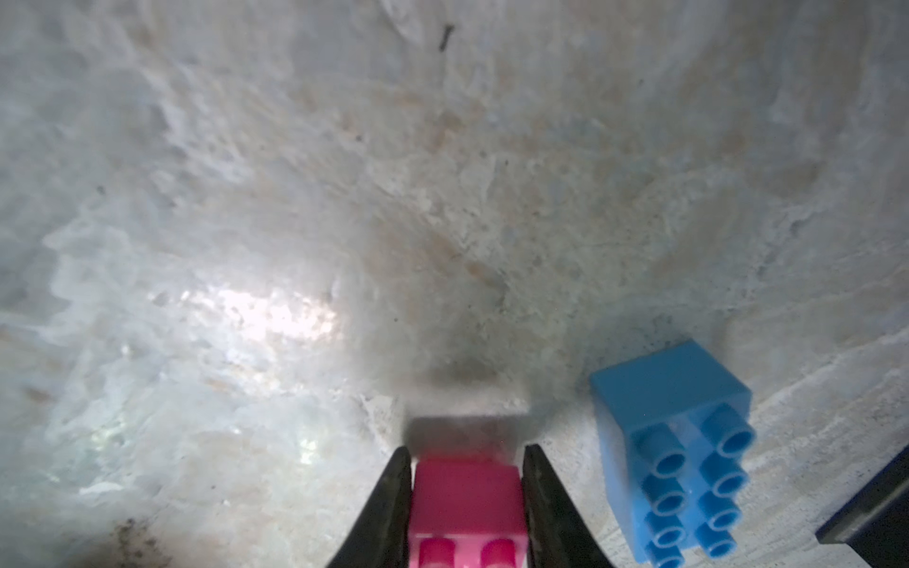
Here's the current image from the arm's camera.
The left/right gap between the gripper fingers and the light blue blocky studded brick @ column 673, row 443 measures 0.049m right.
